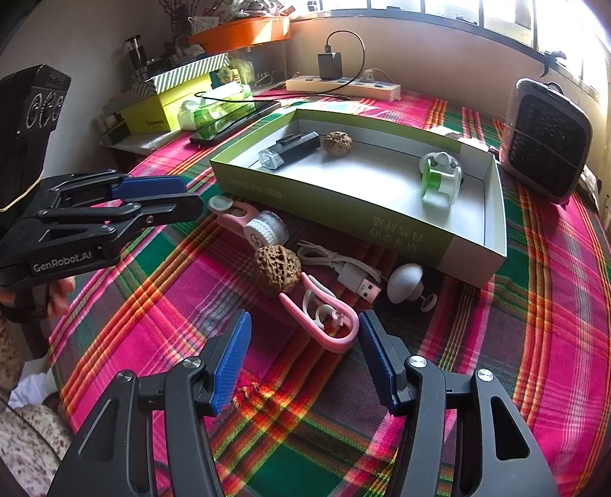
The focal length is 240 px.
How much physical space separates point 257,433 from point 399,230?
139mm

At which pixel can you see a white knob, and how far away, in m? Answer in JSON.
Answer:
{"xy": [405, 282], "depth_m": 0.120}

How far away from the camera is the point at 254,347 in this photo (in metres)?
0.127

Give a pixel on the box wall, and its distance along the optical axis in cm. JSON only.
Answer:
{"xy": [402, 230], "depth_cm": 13.7}

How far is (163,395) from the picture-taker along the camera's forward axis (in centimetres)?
5.9

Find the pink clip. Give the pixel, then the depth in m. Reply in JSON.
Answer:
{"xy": [323, 319], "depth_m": 0.123}

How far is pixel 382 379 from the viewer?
7.5 centimetres

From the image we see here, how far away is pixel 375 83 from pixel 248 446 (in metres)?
0.559

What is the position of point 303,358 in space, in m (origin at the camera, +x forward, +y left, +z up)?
(0.121, 0.001, -0.059)

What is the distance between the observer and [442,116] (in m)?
0.335

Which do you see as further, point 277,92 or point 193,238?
point 277,92

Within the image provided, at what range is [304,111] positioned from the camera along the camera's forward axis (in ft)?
0.878

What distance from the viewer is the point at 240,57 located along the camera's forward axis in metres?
0.456

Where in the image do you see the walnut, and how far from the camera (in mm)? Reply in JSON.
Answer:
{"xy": [277, 268], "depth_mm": 131}

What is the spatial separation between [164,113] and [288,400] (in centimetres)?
53.5

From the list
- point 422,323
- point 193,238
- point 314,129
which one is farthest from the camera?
point 314,129

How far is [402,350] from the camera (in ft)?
0.273

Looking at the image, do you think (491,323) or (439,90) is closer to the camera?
(491,323)

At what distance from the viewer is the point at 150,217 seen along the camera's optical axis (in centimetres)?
11.4

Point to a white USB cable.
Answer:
(343,267)

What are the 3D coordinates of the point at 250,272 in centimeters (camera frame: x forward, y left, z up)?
(16.1, 3.7, -1.6)

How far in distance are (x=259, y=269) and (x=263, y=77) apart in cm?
63.1
